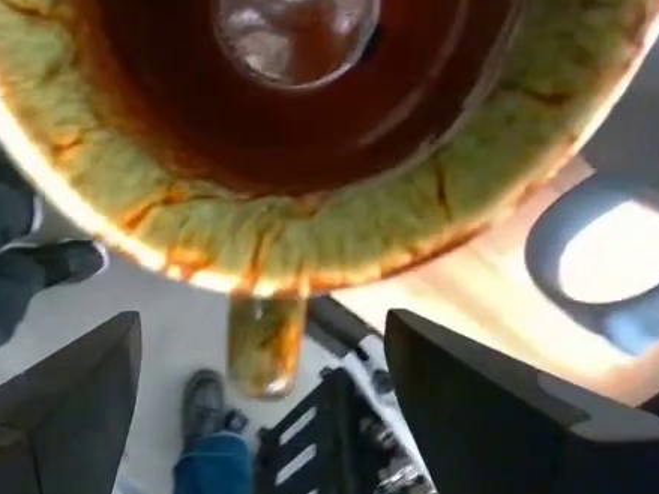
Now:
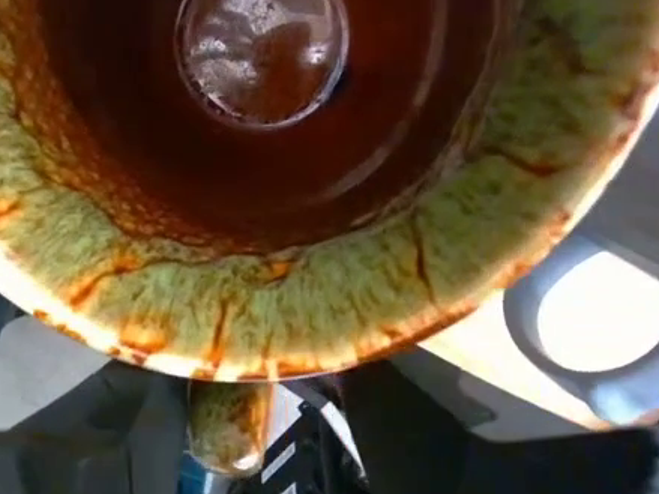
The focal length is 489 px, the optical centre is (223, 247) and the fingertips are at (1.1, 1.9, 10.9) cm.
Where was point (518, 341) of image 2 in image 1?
[540, 287]
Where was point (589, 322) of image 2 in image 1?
[610, 267]
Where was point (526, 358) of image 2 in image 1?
[546, 300]
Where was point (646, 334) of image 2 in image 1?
[658, 267]
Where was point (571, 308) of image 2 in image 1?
[592, 253]
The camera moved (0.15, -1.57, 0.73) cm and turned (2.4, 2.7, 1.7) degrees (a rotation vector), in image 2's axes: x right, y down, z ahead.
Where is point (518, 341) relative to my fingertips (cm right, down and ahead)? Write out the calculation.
Same point in image 1: (540, 287)
Lens distortion: small
With the camera's turn undone = (540, 287) rotated by (-2.4, -2.7, -1.7) degrees = (511, 297)
Parallax in y = 297 - 341 = -44 px
Pixels from centre = 297 - 247 = 50 px
Depth = (focal length * move down - pixels from centre * move ahead) / parallax = (489 * (-1.57) - 50 * 0.73) / (-44) = (-767.73 - 36.5) / (-44) = -804.23 / (-44) = 18.3 cm
Right of the camera: about 11.2 cm
Down from the camera: about 3.6 cm
From the fingertips = (right, down, depth) - fingertips = (11.2, 3.6, 18.3) - (1.1, 1.9, 10.9) = (10.1, 1.7, 7.4) cm
Between the fingers? no
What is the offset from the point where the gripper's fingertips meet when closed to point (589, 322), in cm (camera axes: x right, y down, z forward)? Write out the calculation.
Same point in image 1: (610, 267)
Lens distortion: small
With the camera's turn undone = (610, 267) rotated by (-2.4, -2.7, -1.7) degrees = (575, 276)
Parallax in y = 276 - 322 = -46 px
Pixels from centre = 276 - 247 = 29 px
Depth = (focal length * move down - pixels from centre * move ahead) / parallax = (489 * (-1.57) - 29 * 0.73) / (-46) = (-767.73 - 21.17) / (-46) = -788.9 / (-46) = 17.1 cm
Right of the camera = (x - centre x) * depth / focal length = (589 - 223) * 17.1 / 489 = 12.8 cm
Down from the camera = (y - centre y) * depth / focal length = (322 - 247) * 17.1 / 489 = 2.6 cm
From the fingertips = (right, down, depth) - fingertips = (12.8, 2.6, 17.1) - (1.1, 1.9, 10.9) = (11.7, 0.7, 6.2) cm
Between the fingers? no
